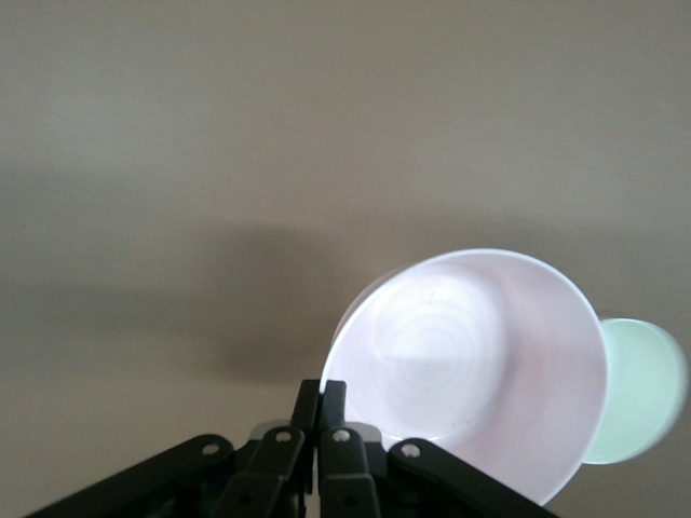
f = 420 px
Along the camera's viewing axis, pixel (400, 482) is 4 in out.
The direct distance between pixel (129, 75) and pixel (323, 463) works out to 11 in.
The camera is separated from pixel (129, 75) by 11 in.
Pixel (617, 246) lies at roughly 13 in from the camera.
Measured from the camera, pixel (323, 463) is 4 in away.
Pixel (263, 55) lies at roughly 11 in from the camera.
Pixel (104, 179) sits 11 in from the camera.
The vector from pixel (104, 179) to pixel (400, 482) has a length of 11 in.
